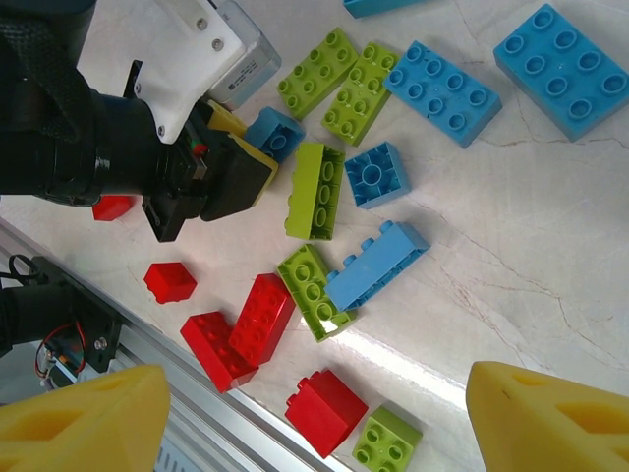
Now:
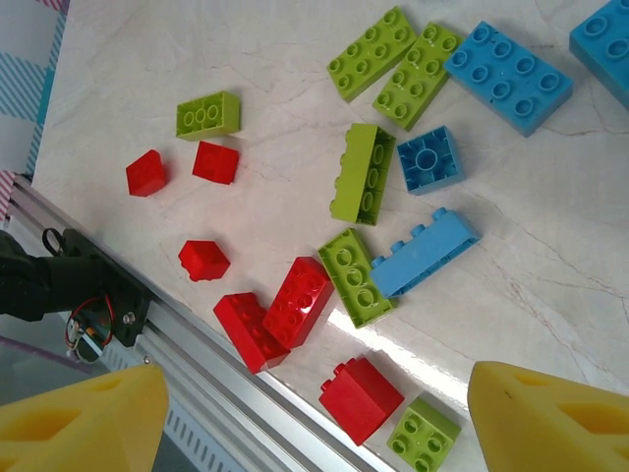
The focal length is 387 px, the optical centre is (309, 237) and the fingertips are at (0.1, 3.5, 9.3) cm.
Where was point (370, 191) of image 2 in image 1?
[323, 207]
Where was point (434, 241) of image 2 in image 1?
[383, 253]
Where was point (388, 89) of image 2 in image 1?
[334, 108]
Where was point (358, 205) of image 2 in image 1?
[310, 221]
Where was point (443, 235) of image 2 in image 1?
[391, 247]
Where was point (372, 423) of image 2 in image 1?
[336, 434]
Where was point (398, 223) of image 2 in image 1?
[352, 236]
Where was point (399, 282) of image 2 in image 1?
[353, 295]
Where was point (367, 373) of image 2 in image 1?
[331, 385]
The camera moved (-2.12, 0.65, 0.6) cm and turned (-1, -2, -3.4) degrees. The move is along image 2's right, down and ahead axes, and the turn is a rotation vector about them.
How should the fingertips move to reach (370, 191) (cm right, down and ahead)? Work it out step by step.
Match in image 1: (323, 207)
Lens distortion: small
With the camera's turn undone = (323, 207) rotated by (1, 2, 3.4) degrees = (339, 201)
Disparity in x = 339 - 370 = -31 px
Pixels from centre = 339 - 309 = 30 px
Depth = (focal length · move right - pixels from centre · move ahead) / disparity = (387 · (-2.12) - 30 · 0.6) / (-31) = (-820.44 - 18) / (-31) = -838.44 / (-31) = 27.0 cm
Right of the camera = (x - centre x) · depth / focal length = (370 - 309) · 27.0 / 387 = 4.3 cm
Down from the camera = (y - centre y) · depth / focal length = (191 - 237) · 27.0 / 387 = -3.2 cm
Offset = (right, down, depth) - fingertips = (4.3, -3.2, 27.0) - (0.1, 3.5, 9.3) = (4.2, -6.7, 17.7) cm
Would closing now pinch that exact spot? no
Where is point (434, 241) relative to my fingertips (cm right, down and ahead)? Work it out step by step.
Match in image 1: (383, 253)
Lens distortion: small
With the camera's turn undone = (383, 253) rotated by (1, 2, 3.4) degrees = (396, 251)
Disparity in x = 396 - 434 = -38 px
Pixels from centre = 396 - 309 = 87 px
Depth = (focal length · move right - pixels from centre · move ahead) / disparity = (387 · (-2.12) - 87 · 0.6) / (-38) = (-820.44 - 52.2) / (-38) = -872.64 / (-38) = 23.0 cm
Right of the camera = (x - centre x) · depth / focal length = (434 - 309) · 23.0 / 387 = 7.4 cm
Down from the camera = (y - centre y) · depth / focal length = (241 - 237) · 23.0 / 387 = 0.2 cm
Offset = (right, down, depth) - fingertips = (7.4, 0.2, 23.0) - (0.1, 3.5, 9.3) = (7.3, -3.3, 13.7) cm
Would closing now pinch that exact spot? no
